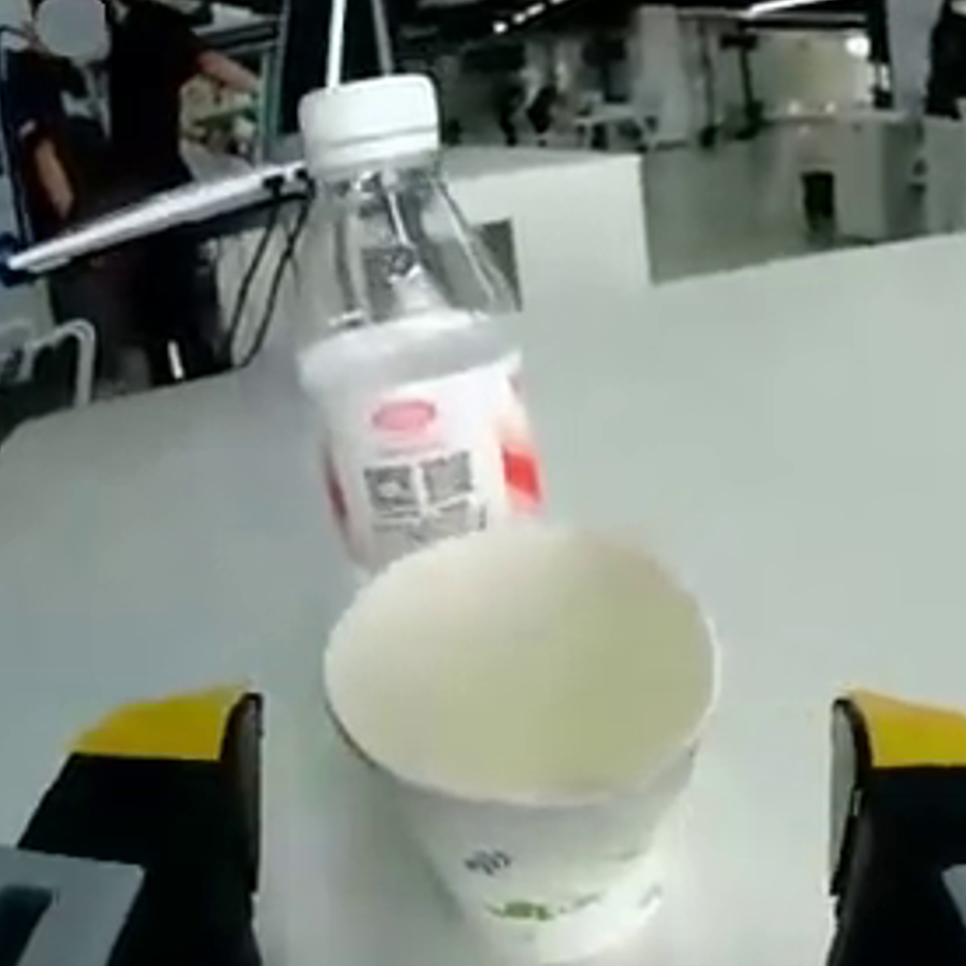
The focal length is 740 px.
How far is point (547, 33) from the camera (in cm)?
459.4
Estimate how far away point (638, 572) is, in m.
0.140
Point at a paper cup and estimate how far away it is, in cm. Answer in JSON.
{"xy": [523, 673], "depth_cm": 11.9}
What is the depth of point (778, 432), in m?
0.360
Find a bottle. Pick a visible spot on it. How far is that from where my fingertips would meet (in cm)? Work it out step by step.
Where the fingertips would meet: pixel (600, 683), depth ≈ 12.8 cm
Bottle: pixel (407, 358), depth ≈ 15.9 cm
Ahead = object depth − fingertip depth = 15.9 − 12.8 = 3.1 cm
Right of the fingertips ≈ -4.0 cm
Down from the fingertips ≈ -6.0 cm
Total distance = √(ahead² + right² + down²) = √(3.1² + (-4.0)² + (-6.0)²) = 7.8 cm
